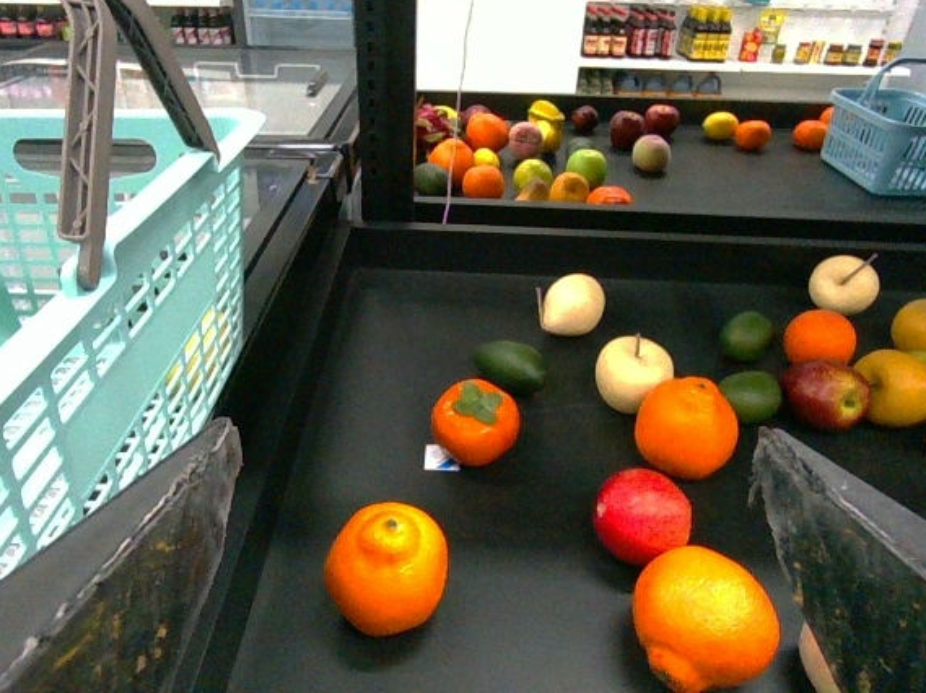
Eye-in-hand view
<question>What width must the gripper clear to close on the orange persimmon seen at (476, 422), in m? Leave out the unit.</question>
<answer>0.084</answer>
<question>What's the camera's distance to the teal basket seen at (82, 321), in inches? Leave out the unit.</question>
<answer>9.3</answer>
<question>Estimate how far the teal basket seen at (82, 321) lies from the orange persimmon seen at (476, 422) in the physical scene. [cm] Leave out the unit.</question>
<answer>43.4</answer>
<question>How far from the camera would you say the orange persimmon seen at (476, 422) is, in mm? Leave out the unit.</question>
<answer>624</answer>
